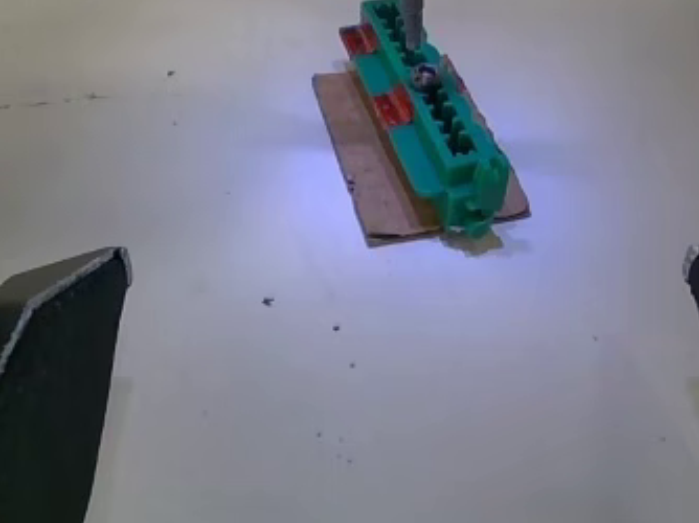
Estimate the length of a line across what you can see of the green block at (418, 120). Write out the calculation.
True span ≈ 1.5 cm
Opposite edges: (389, 138), (465, 93)
Apparent span = sqrt((465 - 389)^2 + (138 - 93)^2) = 88 px
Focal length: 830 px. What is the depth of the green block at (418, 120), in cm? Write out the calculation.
Distance = focal length * true span / apparent span = 830 * 1.5 / 88 = 14.1 cm
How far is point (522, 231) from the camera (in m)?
0.14
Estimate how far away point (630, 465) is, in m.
0.11
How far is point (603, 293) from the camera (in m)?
0.13
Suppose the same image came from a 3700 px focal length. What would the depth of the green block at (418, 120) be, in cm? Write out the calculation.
Distance = focal length * true span / apparent span = 3700 * 1.5 / 88 = 63.1 cm
